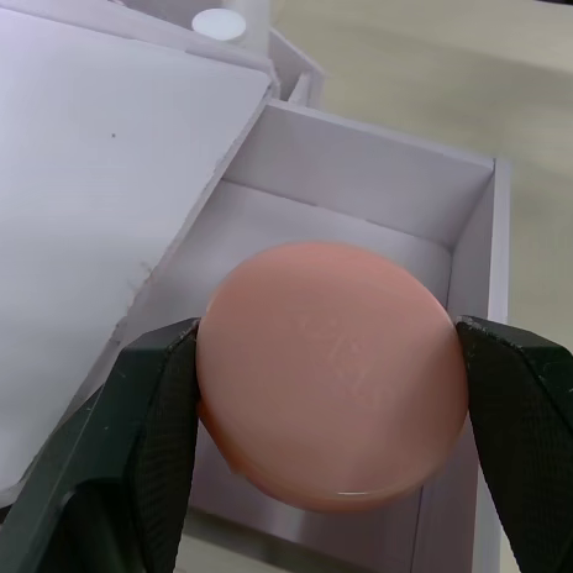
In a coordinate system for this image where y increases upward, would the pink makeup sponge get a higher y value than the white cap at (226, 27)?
no

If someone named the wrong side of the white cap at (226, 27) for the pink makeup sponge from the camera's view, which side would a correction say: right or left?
right

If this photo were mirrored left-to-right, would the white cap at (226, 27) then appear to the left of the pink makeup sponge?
no

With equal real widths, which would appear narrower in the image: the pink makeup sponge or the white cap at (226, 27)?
the white cap

